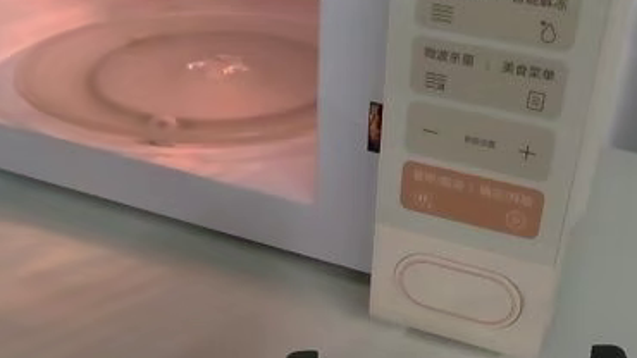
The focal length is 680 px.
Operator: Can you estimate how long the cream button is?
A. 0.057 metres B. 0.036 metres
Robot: A
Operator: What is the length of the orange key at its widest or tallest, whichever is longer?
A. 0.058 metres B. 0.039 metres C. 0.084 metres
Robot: A
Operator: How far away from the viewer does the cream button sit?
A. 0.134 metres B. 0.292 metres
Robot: B
